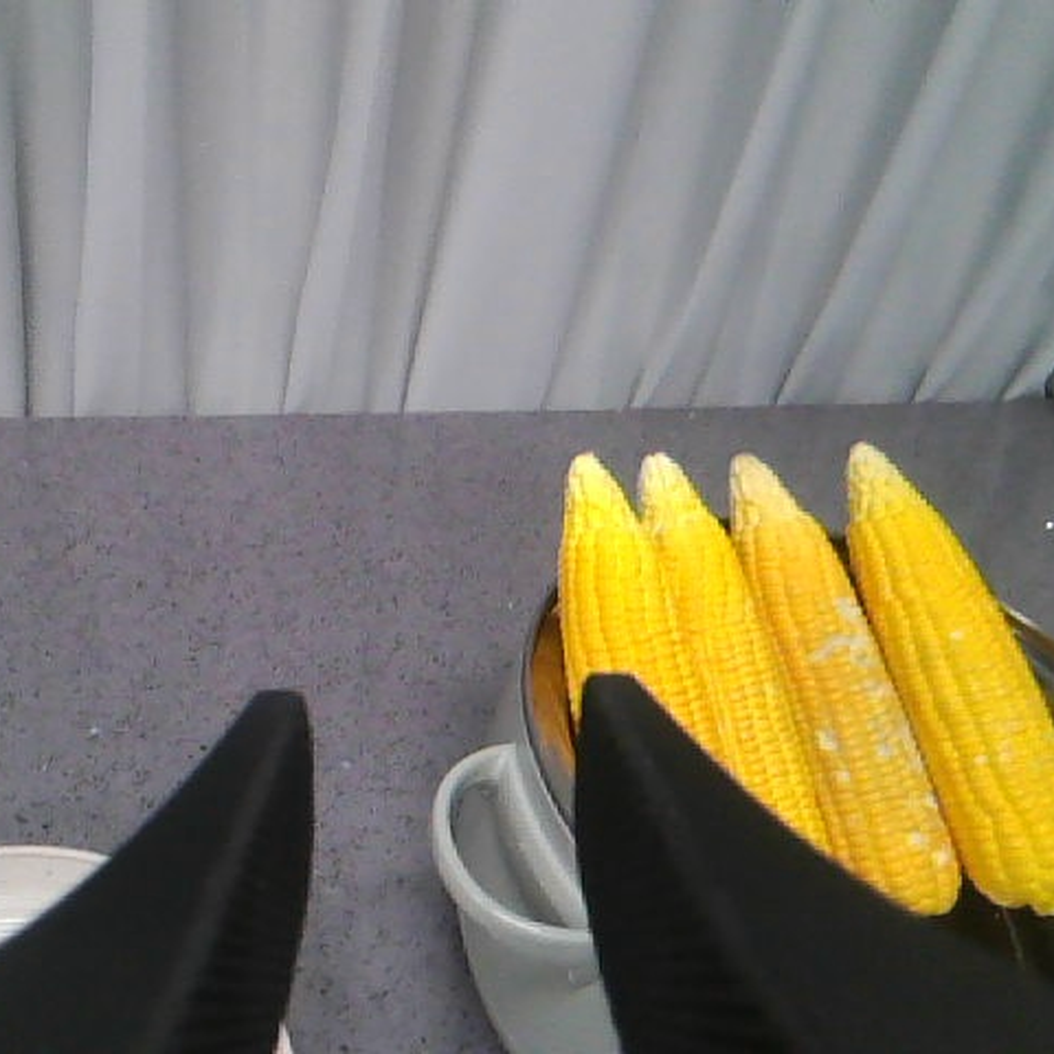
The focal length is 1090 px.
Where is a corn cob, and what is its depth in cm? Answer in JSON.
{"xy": [1022, 822], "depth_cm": 37.4}
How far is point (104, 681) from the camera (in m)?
0.516
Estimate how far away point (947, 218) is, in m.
0.813
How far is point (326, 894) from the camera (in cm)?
44.4
